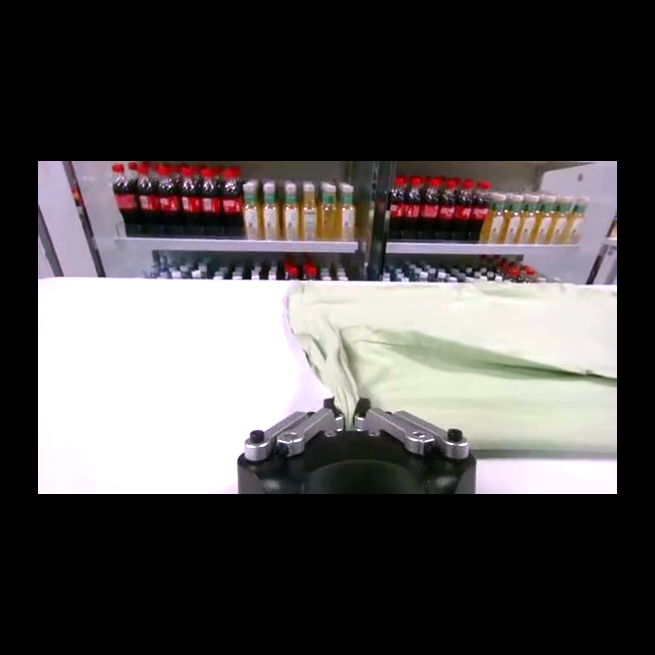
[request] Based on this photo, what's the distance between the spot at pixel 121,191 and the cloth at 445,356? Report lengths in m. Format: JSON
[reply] {"result_m": 1.210}
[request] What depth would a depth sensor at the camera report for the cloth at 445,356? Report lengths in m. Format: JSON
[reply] {"result_m": 0.326}
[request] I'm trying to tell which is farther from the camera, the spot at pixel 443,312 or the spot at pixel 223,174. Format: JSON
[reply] {"result": "spot at pixel 223,174"}
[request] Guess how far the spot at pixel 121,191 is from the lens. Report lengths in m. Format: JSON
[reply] {"result_m": 1.025}
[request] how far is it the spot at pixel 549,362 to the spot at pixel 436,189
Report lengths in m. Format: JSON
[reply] {"result_m": 1.050}
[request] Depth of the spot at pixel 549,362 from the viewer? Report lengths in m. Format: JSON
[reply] {"result_m": 0.315}
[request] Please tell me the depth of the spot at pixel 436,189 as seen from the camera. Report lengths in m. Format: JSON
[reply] {"result_m": 1.162}
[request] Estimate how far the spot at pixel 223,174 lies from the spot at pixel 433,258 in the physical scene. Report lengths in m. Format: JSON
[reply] {"result_m": 1.001}
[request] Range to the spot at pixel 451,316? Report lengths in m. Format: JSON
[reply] {"result_m": 0.417}
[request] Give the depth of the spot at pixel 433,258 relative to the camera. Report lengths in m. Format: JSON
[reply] {"result_m": 1.459}
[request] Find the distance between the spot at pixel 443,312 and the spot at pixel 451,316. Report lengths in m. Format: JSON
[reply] {"result_m": 0.013}
